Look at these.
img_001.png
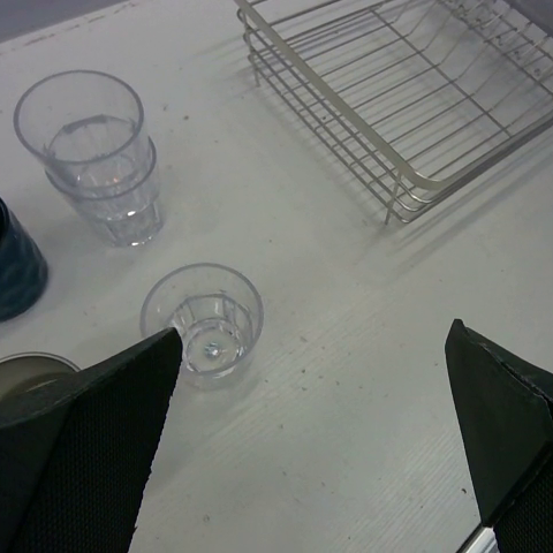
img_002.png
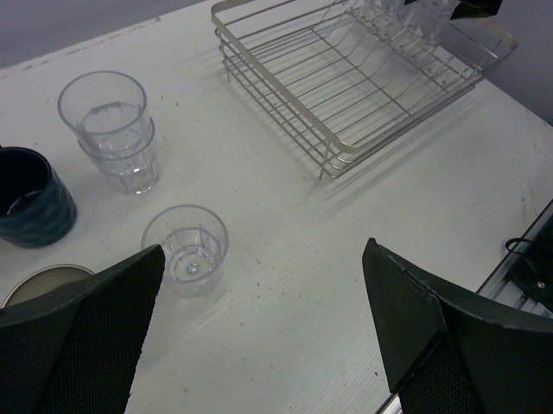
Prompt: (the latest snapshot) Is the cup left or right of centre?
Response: Left.

